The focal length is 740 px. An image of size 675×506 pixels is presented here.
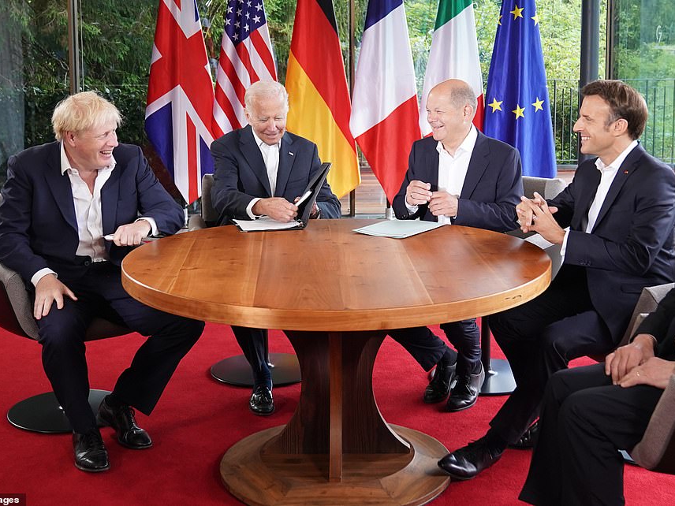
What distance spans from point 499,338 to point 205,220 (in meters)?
1.49

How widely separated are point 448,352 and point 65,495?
1.59m

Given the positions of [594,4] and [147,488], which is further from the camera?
[594,4]

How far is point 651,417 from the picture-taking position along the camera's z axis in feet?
5.57

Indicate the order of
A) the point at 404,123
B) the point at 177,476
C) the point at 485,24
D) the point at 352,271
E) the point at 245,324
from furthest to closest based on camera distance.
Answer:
1. the point at 485,24
2. the point at 404,123
3. the point at 177,476
4. the point at 352,271
5. the point at 245,324

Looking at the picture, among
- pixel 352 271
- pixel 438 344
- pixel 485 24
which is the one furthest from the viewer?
pixel 485 24

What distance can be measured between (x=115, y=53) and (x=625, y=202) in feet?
18.5

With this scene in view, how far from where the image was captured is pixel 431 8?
664cm

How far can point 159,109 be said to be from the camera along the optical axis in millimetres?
5706

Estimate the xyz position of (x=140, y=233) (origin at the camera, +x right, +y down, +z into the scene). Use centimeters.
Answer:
(-73, -7, 274)

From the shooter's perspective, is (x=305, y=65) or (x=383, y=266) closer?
(x=383, y=266)

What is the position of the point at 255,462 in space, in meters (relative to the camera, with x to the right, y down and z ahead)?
(-0.28, 0.72, 2.56)

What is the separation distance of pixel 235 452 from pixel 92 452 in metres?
0.49

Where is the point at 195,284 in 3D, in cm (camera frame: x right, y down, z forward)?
(-38, 8, 196)

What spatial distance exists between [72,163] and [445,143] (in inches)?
61.0

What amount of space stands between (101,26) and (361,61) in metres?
2.86

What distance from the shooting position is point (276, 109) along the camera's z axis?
3.29m

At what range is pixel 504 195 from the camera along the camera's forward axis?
311 cm

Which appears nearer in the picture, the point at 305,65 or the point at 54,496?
the point at 54,496

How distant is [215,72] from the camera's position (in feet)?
22.4

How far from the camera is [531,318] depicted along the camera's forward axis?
2.71 metres

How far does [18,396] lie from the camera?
3.22 meters

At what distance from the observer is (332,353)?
2295mm
